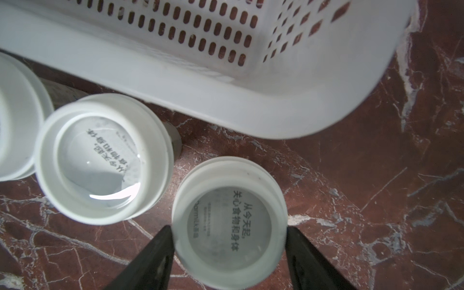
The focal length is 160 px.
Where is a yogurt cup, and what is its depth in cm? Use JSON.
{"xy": [229, 207], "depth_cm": 9.6}
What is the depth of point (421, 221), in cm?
17.0
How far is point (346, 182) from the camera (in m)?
0.166
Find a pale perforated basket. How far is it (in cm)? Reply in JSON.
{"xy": [220, 40], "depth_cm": 14.7}
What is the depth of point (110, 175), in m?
0.107
